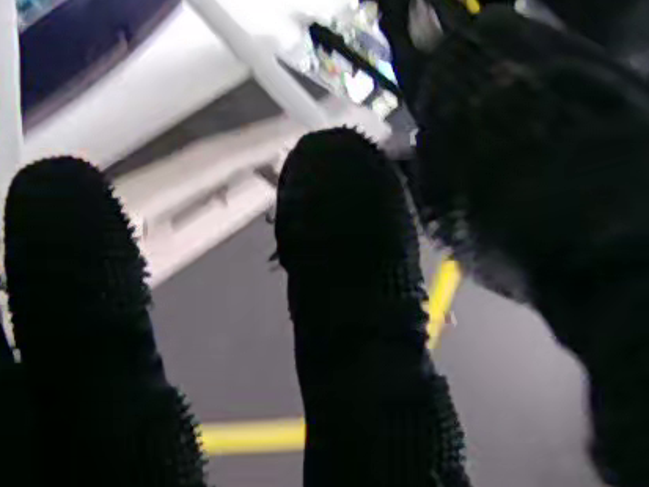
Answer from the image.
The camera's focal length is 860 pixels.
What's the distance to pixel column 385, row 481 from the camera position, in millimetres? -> 115 millimetres
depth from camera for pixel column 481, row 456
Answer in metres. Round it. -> 0.79 metres
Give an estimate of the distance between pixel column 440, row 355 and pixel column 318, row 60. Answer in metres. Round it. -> 0.42 metres
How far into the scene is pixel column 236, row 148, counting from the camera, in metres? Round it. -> 0.88 metres
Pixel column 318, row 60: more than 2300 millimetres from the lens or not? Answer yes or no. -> No
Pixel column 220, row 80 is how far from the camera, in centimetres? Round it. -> 81 centimetres
